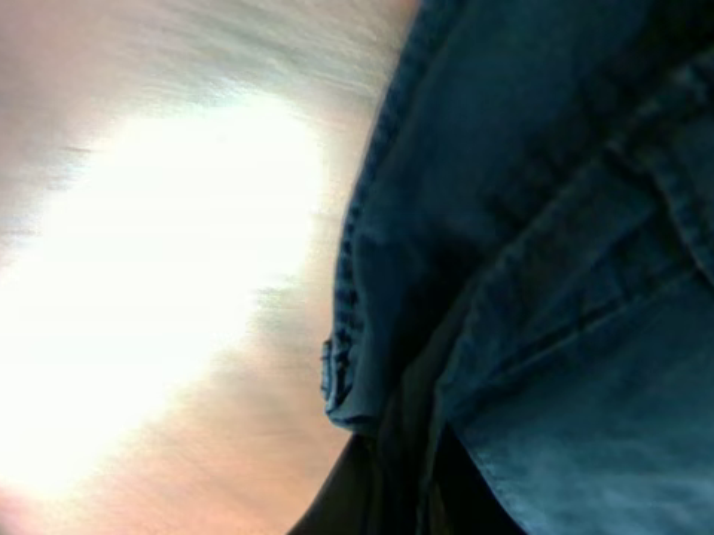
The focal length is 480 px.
[request] Camera-to-point (610, 39) range?
(A) 14.4 cm
(B) 6.7 cm
(C) 3.1 cm
(D) 1.5 cm
[reply] (B)
[request] When you look at this photo, can you tell me which of the two, point (348, 73) or point (286, 497), is positioned farther away from the camera that took it?
(A) point (348, 73)
(B) point (286, 497)
[reply] (B)
[request] Give me the range from the camera to point (708, 193).
(A) 7.6 cm
(B) 2.0 cm
(C) 3.9 cm
(D) 1.0 cm
[reply] (A)
[request] Point (194, 131) is how far from the camera?
(A) 5.0 cm
(B) 8.2 cm
(C) 3.1 cm
(D) 1.9 cm
[reply] (B)
[request] Please tell me the depth of point (82, 491) as seen from the camera.
(A) 13.9 cm
(B) 7.1 cm
[reply] (A)
[request] How far from the camera would you say point (332, 31) is?
(A) 7.1 cm
(B) 12.7 cm
(C) 2.2 cm
(D) 4.0 cm
[reply] (A)
[request] From point (286, 497), how far is point (610, 39)?
(A) 26.6 cm
(B) 18.6 cm
(C) 9.1 cm
(D) 13.0 cm
[reply] (D)
